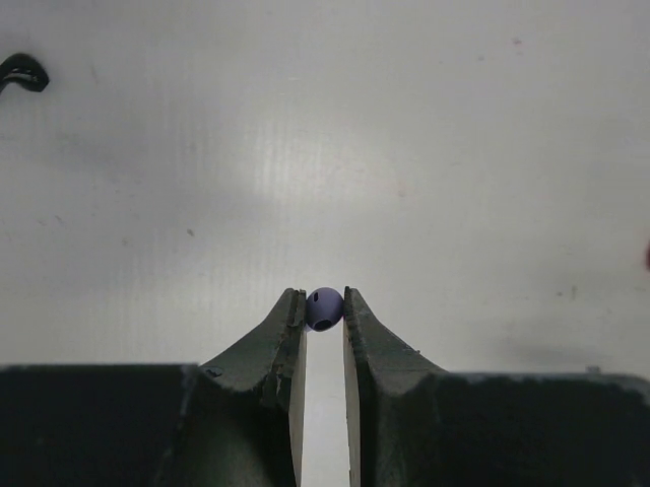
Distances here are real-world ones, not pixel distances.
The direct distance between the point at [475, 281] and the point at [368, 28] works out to 194 millimeters.
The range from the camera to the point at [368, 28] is 221 millimeters.
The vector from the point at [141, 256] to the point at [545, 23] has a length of 289 millimeters.
